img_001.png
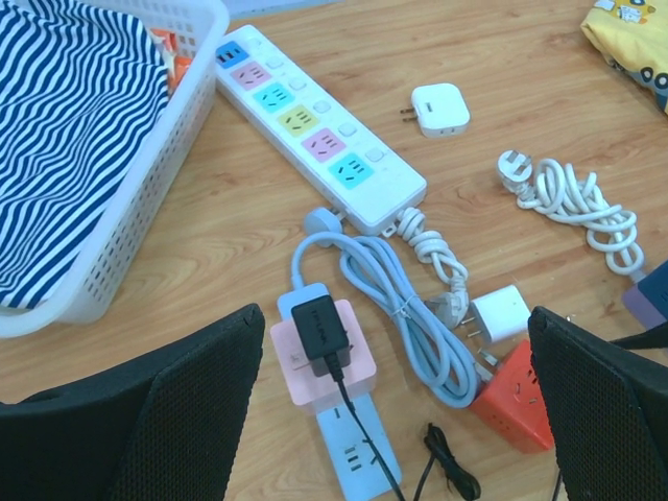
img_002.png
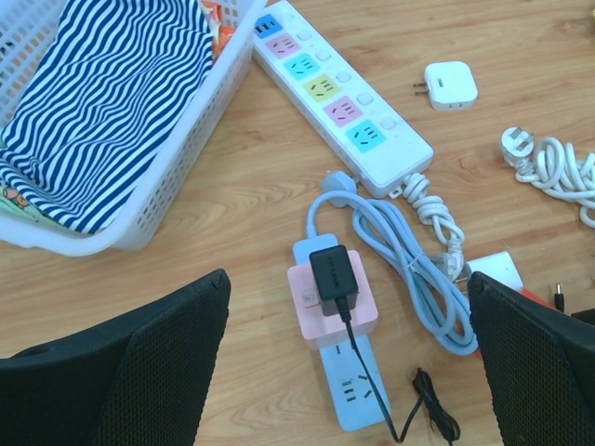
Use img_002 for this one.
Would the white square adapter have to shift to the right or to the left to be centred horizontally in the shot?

Left

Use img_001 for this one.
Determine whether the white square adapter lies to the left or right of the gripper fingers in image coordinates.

Right

